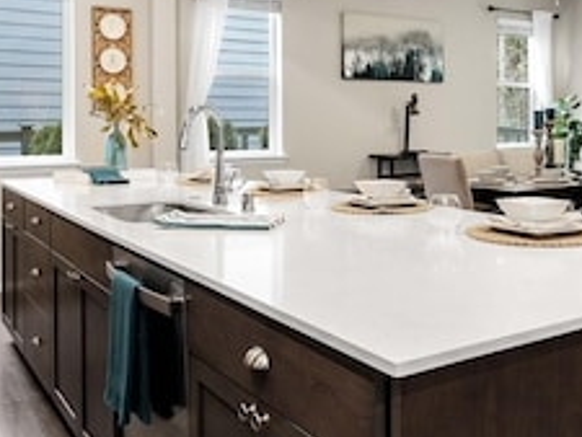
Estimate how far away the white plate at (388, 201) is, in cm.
260.1
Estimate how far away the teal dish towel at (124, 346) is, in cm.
176.4
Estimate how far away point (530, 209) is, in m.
1.983
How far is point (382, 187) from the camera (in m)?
2.639
